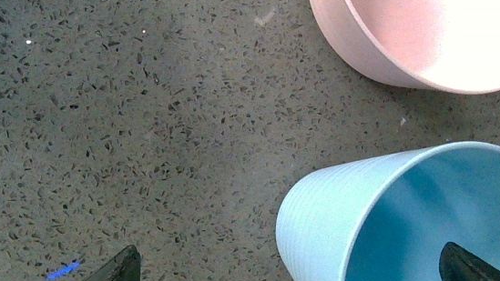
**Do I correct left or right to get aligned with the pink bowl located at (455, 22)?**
right

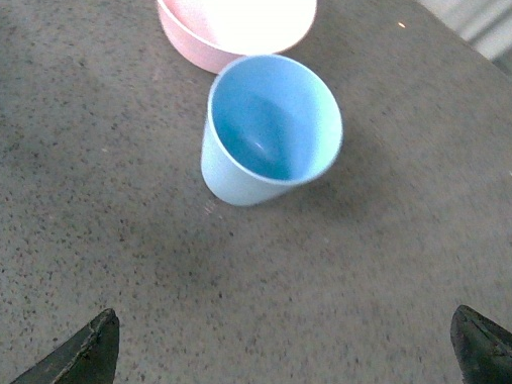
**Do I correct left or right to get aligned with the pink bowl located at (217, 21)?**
left

